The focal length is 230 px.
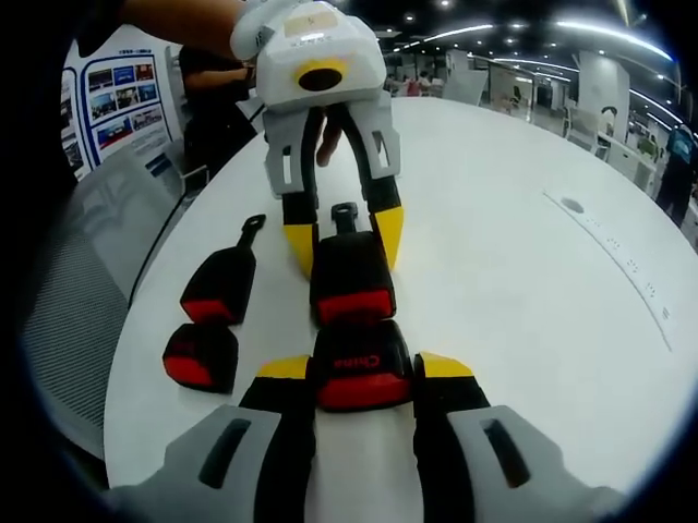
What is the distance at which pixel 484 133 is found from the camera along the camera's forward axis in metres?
0.480

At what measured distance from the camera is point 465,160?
33.3 centimetres

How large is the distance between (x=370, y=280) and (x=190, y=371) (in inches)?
5.05

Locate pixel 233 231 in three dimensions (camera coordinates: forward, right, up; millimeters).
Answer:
(256, -150, 34)

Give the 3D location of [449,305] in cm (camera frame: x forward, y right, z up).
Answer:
(14.6, 6.4, -3.2)

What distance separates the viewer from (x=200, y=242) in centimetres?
25.3

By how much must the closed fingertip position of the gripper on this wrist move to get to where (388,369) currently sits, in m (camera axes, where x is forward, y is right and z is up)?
(-0.023, 0.012, 0.008)

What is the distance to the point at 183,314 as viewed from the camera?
0.548 feet

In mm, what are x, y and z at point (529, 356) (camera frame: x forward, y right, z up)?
(106, 110, -62)

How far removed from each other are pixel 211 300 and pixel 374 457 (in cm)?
14.3

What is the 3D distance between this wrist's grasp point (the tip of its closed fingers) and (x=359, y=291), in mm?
44

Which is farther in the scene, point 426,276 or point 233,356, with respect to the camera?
point 426,276

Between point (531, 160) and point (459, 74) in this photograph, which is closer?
point (531, 160)

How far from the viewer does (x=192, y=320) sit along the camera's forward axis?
0.144 m

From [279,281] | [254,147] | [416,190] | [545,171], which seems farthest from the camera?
[254,147]

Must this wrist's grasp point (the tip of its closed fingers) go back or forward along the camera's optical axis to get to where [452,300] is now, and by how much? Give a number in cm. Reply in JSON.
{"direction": "forward", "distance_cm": 2.3}

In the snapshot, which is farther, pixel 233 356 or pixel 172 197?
pixel 172 197

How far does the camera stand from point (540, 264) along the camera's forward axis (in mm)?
156

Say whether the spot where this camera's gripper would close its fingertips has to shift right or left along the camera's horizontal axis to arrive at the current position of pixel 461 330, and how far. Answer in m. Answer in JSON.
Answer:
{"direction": "right", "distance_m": 0.063}

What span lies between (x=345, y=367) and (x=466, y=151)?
42.5cm

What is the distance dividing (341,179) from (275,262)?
0.171 meters

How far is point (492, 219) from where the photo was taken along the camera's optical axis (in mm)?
209

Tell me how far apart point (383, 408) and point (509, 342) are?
0.291ft

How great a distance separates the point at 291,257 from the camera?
0.669ft

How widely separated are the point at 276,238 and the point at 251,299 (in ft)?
0.261

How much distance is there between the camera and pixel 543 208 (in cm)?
21.5

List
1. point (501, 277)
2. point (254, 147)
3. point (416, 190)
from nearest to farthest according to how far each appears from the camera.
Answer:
point (501, 277) → point (416, 190) → point (254, 147)
